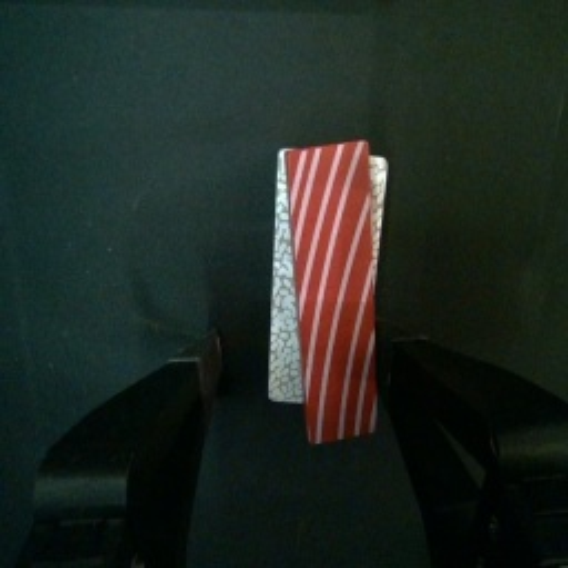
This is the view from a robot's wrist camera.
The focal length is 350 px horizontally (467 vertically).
Point x=98, y=329 has a depth from the camera of 154 millimeters.
The distance between the camera and point x=504, y=198 comes out to 140 millimeters.
From the viewpoint of this photo, point x=458, y=211 is 141 millimeters away.
The range from the camera to point x=480, y=174 is 138 millimeters.
Point x=200, y=265 lies at roughly 147 millimeters from the camera.
The depth at point x=132, y=120 is 135 millimeters.
Point x=364, y=538 has a depth from the camera of 176 millimeters.
